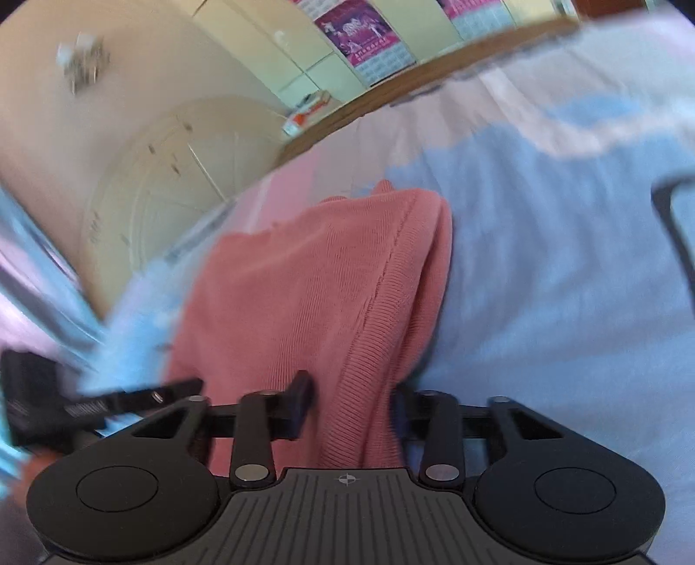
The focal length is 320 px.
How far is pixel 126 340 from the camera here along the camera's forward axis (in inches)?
24.66

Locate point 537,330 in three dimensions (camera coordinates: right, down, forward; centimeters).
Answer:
(8.3, 1.3, 12.7)

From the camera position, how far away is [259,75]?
78.06 inches

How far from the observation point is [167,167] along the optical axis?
51.27 inches

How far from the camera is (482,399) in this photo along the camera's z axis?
12.9 cm

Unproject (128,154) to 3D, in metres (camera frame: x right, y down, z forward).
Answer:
(-1.023, -0.678, 1.128)

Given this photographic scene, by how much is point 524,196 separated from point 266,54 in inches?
99.45

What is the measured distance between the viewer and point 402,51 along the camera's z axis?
5.679ft

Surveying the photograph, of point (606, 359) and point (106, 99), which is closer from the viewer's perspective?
point (606, 359)

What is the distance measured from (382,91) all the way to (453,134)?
1.586 meters

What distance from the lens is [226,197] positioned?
5.146 ft

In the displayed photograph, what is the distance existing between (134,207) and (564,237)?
1.498 metres

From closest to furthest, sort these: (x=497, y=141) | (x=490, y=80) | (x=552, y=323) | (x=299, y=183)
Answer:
(x=552, y=323), (x=497, y=141), (x=490, y=80), (x=299, y=183)

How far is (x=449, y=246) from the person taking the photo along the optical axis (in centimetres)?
16.9

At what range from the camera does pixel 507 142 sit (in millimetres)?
190

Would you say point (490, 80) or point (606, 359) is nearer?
point (606, 359)

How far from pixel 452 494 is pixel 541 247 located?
0.136 metres

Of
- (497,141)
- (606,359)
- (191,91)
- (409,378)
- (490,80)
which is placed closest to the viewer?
(606,359)

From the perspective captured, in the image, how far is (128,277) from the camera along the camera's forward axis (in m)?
1.081

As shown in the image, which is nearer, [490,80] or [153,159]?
[490,80]

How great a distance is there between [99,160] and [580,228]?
1.662m

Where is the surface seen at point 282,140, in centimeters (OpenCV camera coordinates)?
(-47.5, -113.4, 205.9)

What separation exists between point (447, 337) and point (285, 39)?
8.212 feet
